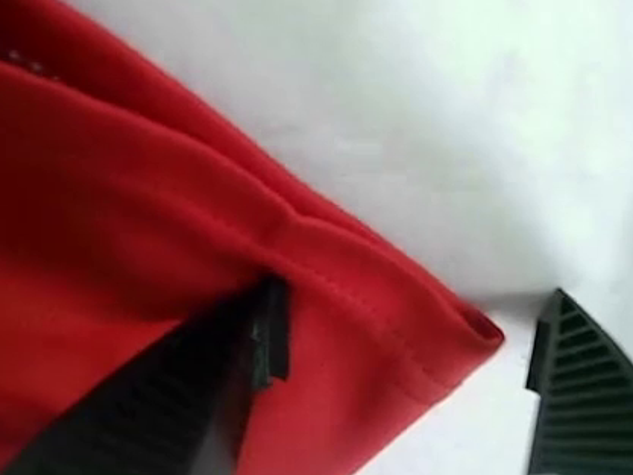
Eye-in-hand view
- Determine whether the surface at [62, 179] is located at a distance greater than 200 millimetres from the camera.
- No
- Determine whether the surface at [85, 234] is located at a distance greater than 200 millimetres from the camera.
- No
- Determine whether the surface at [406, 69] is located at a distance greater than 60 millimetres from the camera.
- Yes
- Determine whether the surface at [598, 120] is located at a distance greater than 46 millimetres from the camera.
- Yes
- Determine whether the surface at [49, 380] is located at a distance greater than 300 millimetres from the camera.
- No
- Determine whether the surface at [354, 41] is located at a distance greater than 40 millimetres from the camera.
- Yes
